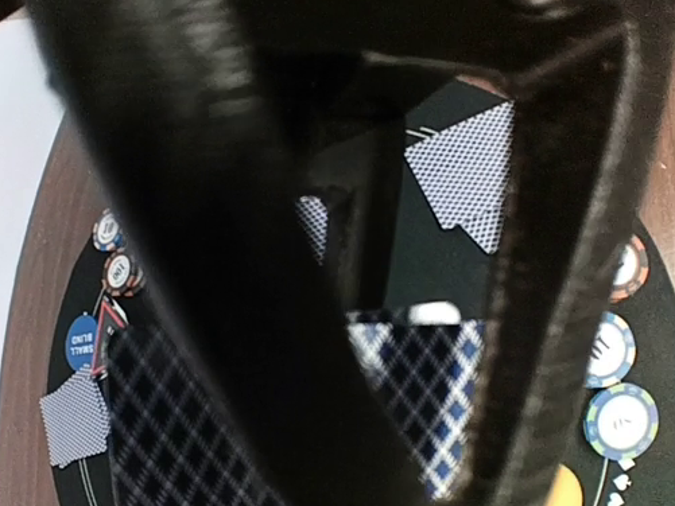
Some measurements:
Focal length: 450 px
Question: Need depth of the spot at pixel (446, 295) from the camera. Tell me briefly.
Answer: In camera coordinates, the spot at pixel (446, 295) has a depth of 0.25 m.

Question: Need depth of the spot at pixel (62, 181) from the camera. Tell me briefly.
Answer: In camera coordinates, the spot at pixel (62, 181) has a depth of 0.42 m.

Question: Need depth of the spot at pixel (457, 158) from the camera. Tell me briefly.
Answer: In camera coordinates, the spot at pixel (457, 158) has a depth of 0.27 m.

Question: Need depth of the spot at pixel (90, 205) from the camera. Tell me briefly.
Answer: In camera coordinates, the spot at pixel (90, 205) has a depth of 0.39 m.

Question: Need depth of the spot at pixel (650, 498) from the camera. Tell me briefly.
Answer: In camera coordinates, the spot at pixel (650, 498) has a depth of 0.17 m.

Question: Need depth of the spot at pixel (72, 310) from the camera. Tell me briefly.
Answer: In camera coordinates, the spot at pixel (72, 310) has a depth of 0.35 m.

